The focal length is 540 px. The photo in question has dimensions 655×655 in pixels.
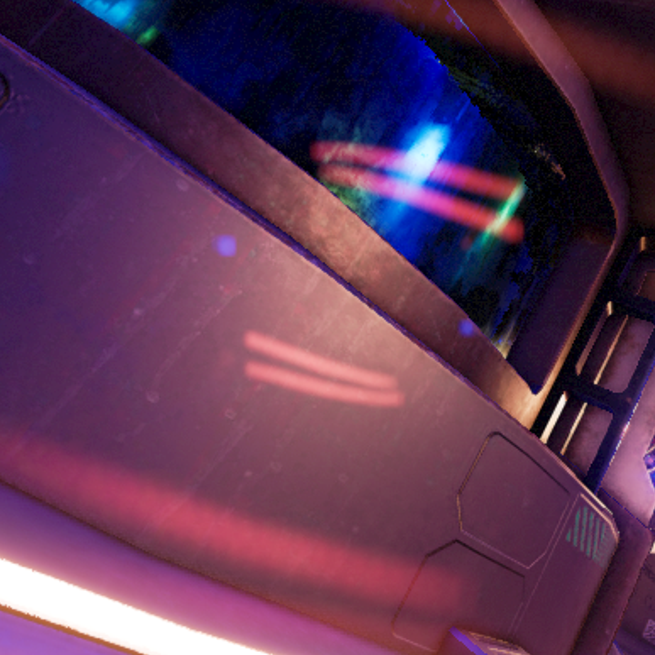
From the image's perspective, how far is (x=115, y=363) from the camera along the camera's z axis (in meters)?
1.07

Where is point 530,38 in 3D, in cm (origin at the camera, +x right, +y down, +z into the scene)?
(81, -116, 204)

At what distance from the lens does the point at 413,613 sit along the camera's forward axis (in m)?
1.43

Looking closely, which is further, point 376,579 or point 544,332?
point 544,332

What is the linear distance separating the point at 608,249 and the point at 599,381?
97 cm

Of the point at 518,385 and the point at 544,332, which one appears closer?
the point at 518,385

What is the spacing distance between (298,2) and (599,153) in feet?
4.99

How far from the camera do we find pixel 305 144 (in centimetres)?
191

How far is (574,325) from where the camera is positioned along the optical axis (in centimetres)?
275

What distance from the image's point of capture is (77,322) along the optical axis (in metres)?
1.05

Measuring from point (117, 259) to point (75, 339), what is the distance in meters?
0.17

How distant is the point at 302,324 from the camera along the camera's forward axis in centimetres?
117

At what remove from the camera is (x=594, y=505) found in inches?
76.7

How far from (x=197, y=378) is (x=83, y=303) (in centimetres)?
25

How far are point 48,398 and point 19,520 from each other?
8.5 inches

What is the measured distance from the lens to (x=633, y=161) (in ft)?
8.24

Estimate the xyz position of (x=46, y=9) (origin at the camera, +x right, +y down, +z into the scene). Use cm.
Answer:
(-80, -91, 155)

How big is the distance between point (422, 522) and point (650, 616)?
21.7 m

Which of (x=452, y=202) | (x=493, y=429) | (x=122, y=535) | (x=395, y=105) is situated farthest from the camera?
(x=452, y=202)

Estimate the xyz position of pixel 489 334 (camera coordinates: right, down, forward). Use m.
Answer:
(0.79, 0.03, 2.58)

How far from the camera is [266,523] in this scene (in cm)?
120

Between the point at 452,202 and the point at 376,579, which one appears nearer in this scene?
the point at 376,579

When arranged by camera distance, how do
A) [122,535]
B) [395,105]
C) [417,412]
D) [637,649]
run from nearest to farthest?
[122,535] < [417,412] < [395,105] < [637,649]
